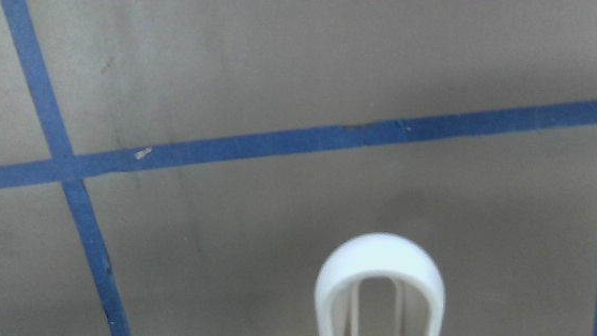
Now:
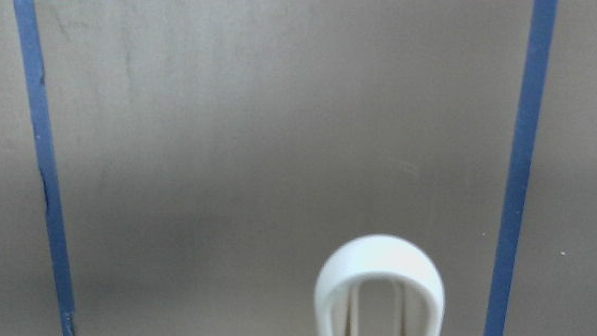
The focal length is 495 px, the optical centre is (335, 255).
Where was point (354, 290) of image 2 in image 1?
moved
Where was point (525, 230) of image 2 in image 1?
out of view
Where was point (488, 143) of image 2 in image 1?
[576, 270]
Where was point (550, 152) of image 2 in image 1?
out of view
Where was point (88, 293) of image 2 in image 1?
out of view
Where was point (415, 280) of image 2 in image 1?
moved
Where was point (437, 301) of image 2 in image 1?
moved
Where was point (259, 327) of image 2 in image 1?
out of view
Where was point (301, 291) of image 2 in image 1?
out of view
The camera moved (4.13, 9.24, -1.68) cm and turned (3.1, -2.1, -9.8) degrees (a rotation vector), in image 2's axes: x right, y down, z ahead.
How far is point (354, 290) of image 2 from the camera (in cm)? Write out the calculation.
In image 1: it moved, so can't triangulate
Depth by eye: about 14.3 cm
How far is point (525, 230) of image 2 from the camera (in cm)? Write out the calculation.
In image 1: out of view, so can't triangulate
Depth by eye: about 24.8 cm
